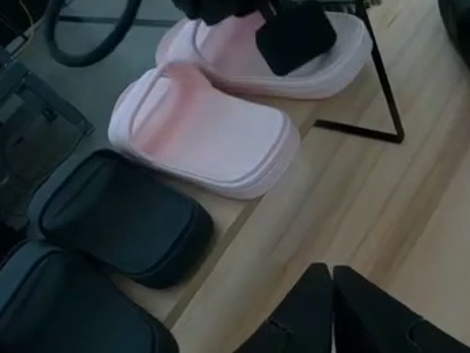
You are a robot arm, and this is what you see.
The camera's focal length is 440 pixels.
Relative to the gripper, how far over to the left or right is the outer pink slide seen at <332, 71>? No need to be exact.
Right: 2 centimetres.

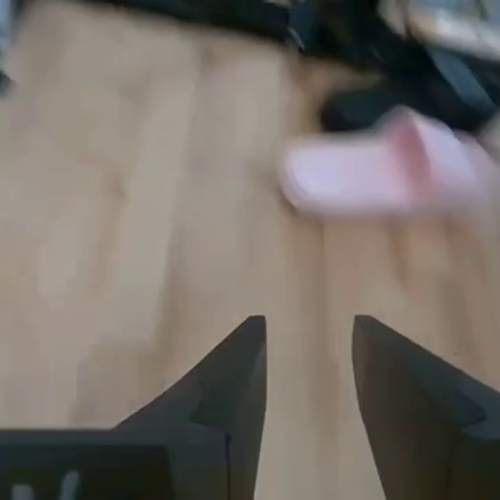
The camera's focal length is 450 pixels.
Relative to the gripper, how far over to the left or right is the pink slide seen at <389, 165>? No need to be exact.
Right: 10 centimetres.

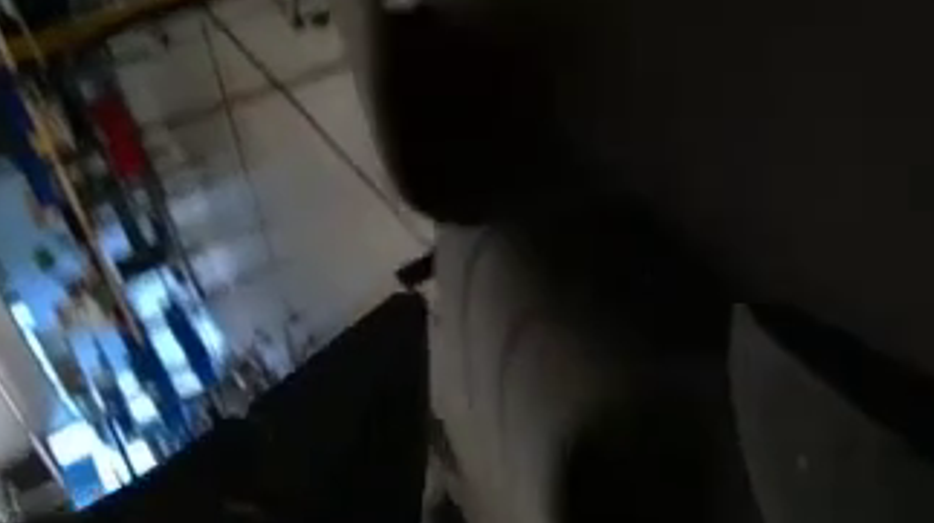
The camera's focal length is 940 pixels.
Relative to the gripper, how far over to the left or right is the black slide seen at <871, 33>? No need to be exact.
Right: 3 centimetres.

